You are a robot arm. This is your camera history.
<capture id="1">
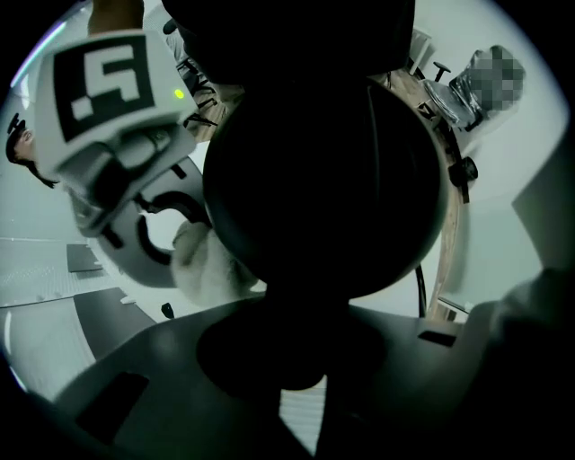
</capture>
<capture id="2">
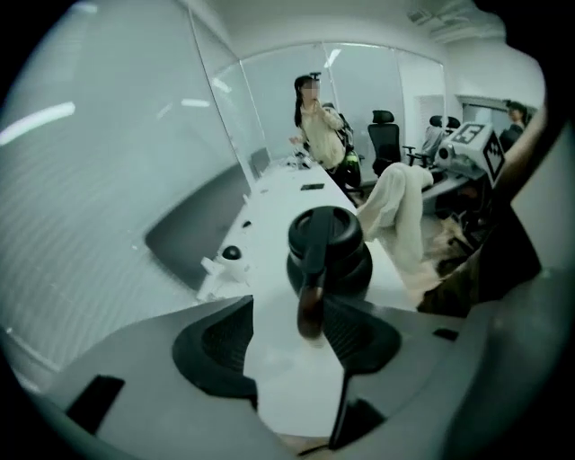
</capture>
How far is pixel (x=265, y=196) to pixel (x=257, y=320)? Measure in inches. About 29.4 inches.
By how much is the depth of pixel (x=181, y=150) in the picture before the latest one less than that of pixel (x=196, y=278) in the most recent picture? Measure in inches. 12.0 inches.
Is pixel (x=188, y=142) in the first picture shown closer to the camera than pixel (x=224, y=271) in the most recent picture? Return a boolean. True
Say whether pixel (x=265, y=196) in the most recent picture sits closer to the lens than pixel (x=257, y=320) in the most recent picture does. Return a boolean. False
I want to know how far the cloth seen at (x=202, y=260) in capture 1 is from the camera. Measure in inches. About 3.0 inches.
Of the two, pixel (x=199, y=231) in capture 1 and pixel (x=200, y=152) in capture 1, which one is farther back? Pixel (x=200, y=152) in capture 1.
